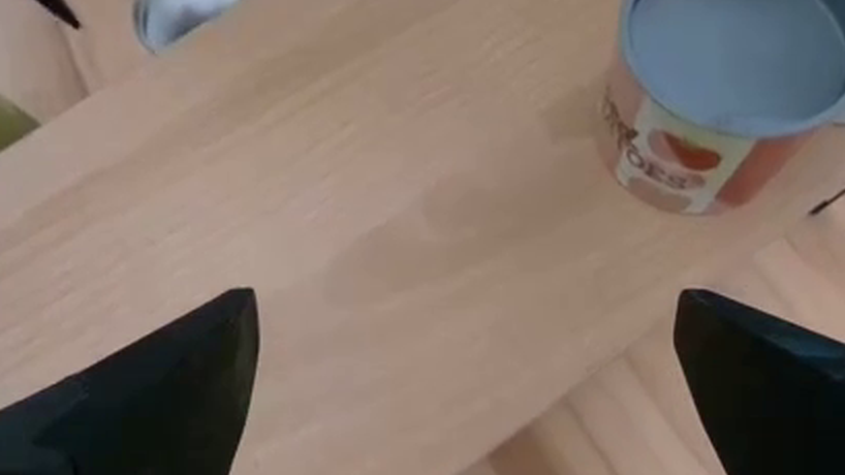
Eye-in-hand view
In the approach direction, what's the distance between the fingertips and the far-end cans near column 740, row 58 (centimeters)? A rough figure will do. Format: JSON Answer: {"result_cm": 9}
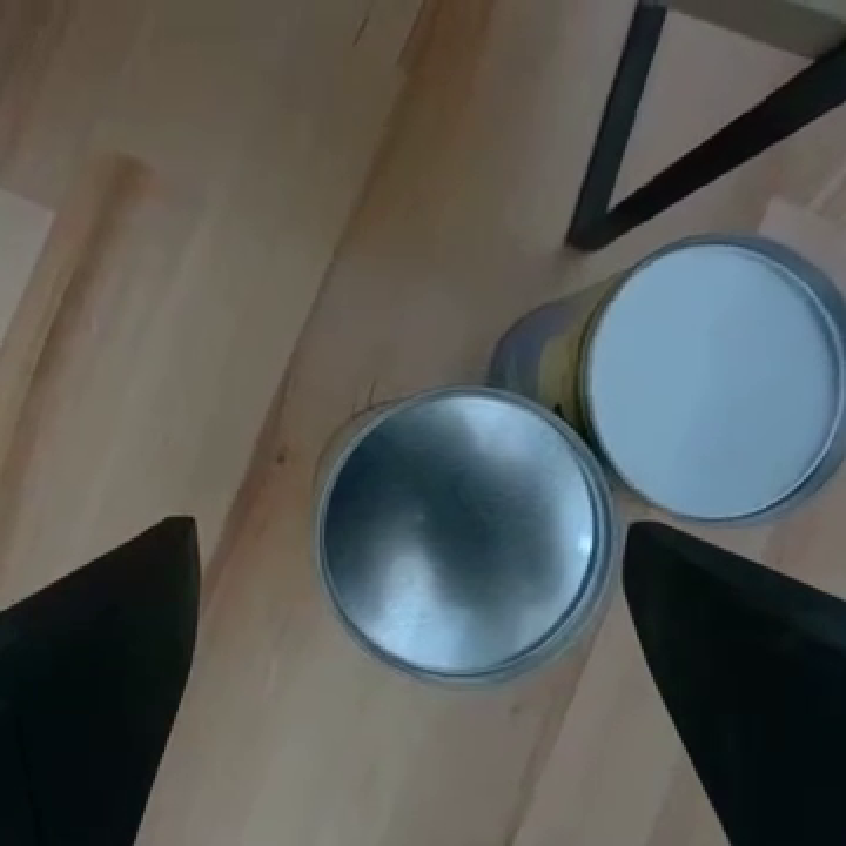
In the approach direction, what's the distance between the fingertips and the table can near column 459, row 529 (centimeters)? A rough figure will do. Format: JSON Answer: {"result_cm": 6}
